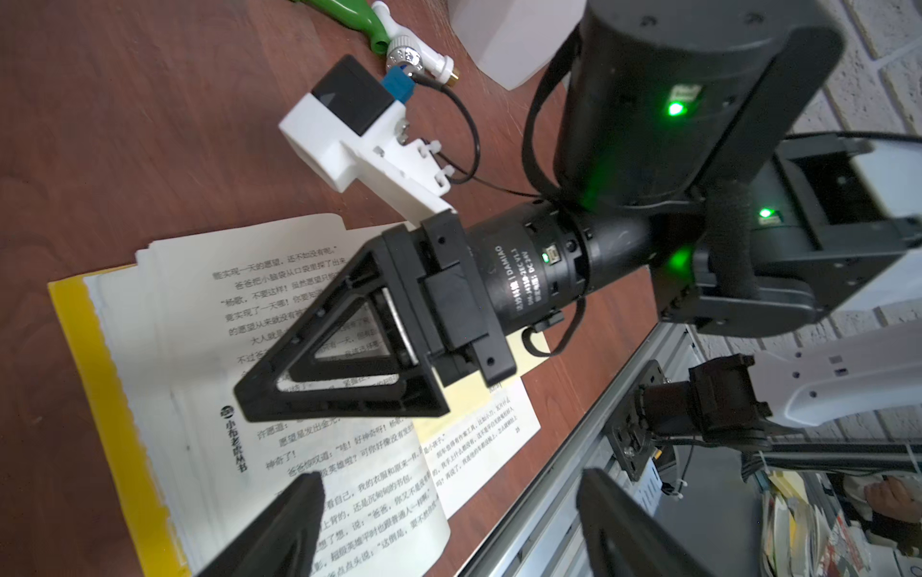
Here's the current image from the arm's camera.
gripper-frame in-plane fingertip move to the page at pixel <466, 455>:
right by 1 centimetre and down by 14 centimetres
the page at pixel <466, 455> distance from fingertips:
18 centimetres
